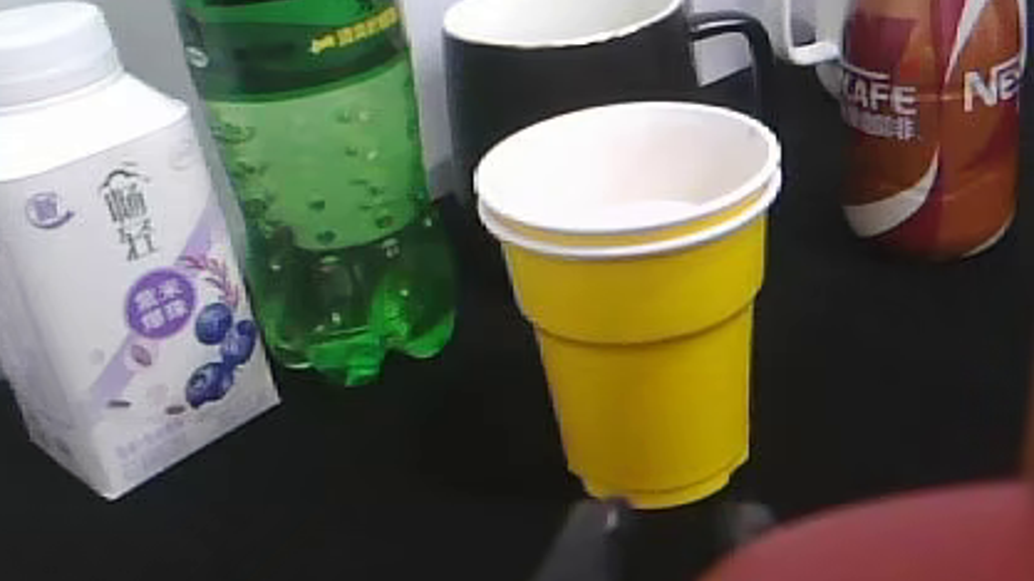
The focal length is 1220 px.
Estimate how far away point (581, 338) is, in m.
0.28
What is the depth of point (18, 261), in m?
0.29
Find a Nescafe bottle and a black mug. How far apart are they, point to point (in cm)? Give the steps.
Nescafe bottle: pixel (931, 45), depth: about 36.4 cm
Black mug: pixel (551, 45), depth: about 36.2 cm
Gap in the image plane: about 11.3 cm
Depth gap = 36.4 - 36.2 = 0.2 cm
Total distance = sqrt(gap in the image plane^2 + depth gap^2) = sqrt(11.3^2 + 0.2^2) = 11.3 cm
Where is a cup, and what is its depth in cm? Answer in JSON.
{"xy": [611, 291], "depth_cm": 26.6}
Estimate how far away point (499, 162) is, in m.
0.28
